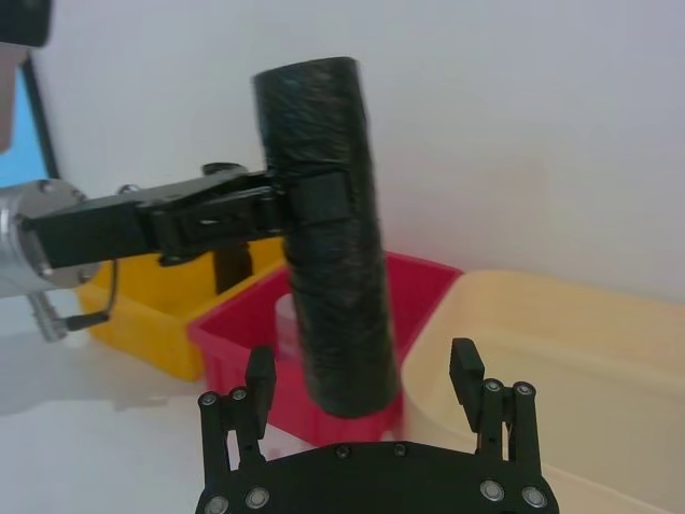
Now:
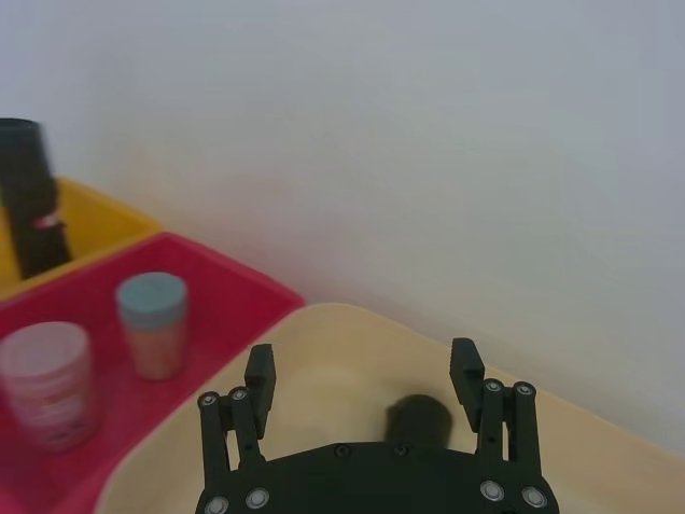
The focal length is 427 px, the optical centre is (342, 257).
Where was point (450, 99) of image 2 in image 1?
[564, 93]
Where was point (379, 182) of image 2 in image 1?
[508, 169]
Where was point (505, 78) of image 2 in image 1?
[609, 69]
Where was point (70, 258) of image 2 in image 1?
[252, 273]
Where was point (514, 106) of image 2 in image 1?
[618, 88]
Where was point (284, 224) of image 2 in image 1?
[423, 221]
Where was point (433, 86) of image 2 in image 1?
[549, 86]
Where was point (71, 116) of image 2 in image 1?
hidden
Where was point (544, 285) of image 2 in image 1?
[664, 224]
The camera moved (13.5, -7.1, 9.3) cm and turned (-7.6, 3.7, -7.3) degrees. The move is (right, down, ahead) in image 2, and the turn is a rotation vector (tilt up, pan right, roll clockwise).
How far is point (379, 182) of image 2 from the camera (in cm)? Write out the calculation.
In image 1: (508, 169)
Lens distortion: small
Without the rotation = (508, 169) rotated by (7.6, -3.7, 7.3) degrees = (495, 132)
Parallax in x = 495 − 379 = 116 px
Pixels from centre = 495 − 342 = 153 px
Depth = (focal length × move right − pixels from centre × move ahead) ÷ parallax = (427 × 13.5 − 153 × 9.3) ÷ 116 = (5764.5 − 1422.9) ÷ 116 = 4341.6 ÷ 116 = 37.4 cm
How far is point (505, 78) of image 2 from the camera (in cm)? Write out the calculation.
In image 1: (609, 69)
Lens distortion: small
Without the rotation = (609, 69) rotated by (7.6, -3.7, 7.3) degrees = (613, 42)
Parallax in x = 613 − 505 = 108 px
Pixels from centre = 613 − 342 = 271 px
Depth = (focal length × move right − pixels from centre × move ahead) ÷ parallax = (427 × 13.5 − 271 × 9.3) ÷ 108 = (5764.5 − 2520.3) ÷ 108 = 3244.2 ÷ 108 = 30.0 cm
